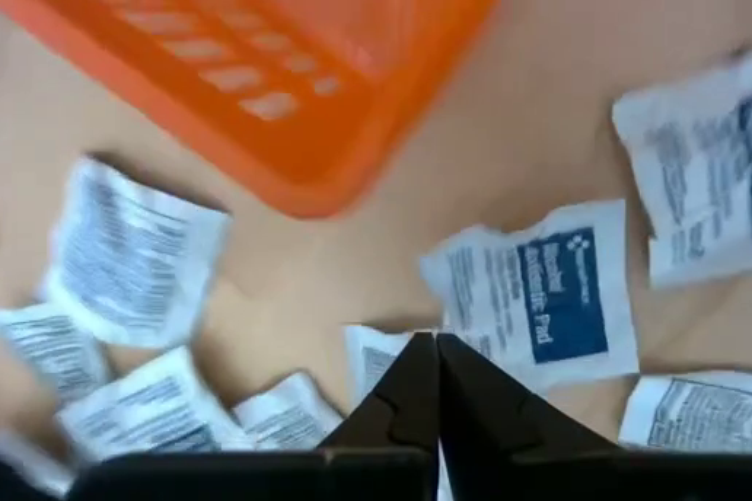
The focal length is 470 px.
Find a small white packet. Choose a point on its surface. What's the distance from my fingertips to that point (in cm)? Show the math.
Where the fingertips would meet: pixel (432, 349), depth ≈ 11.0 cm
Small white packet: pixel (140, 239), depth ≈ 12.2 cm
Forward = object depth − fingertip depth = 12.2 − 11.0 = 1.2 cm
Right of the fingertips ≈ -7.5 cm
Down from the fingertips ≈ -2.6 cm
Straight-line distance = √(forward² + right² + down²) = √(1.2² + (-7.5)² + (-2.6)²) = 8.0 cm
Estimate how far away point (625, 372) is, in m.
0.118
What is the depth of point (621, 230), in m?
0.107
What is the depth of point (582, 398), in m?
0.122
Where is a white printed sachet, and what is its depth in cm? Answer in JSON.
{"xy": [732, 133], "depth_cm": 9.7}
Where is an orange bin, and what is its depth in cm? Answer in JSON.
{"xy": [305, 86], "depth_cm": 8.3}
